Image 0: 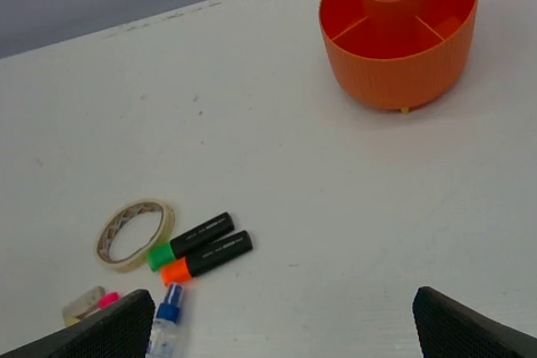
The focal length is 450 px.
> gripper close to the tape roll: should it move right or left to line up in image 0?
left
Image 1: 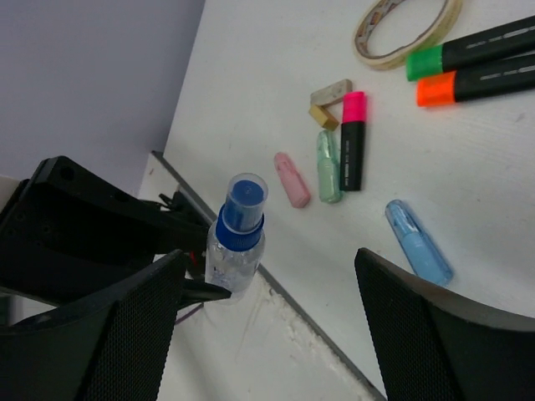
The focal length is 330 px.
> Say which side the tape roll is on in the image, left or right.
right
